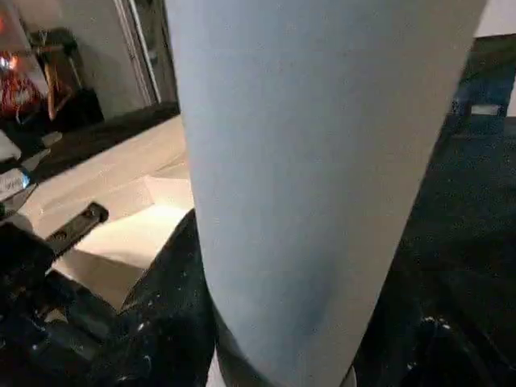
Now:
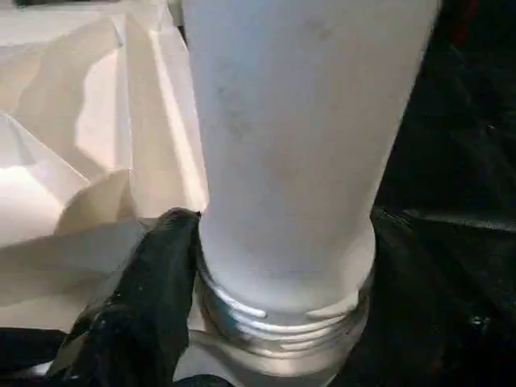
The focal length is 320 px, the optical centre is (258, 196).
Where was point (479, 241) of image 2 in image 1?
out of view
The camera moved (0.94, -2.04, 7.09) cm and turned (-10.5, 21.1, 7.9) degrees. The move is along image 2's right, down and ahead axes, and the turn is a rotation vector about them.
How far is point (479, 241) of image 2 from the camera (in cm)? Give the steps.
In image 1: out of view, so can't triangulate
Estimated depth ≈ 21.1 cm
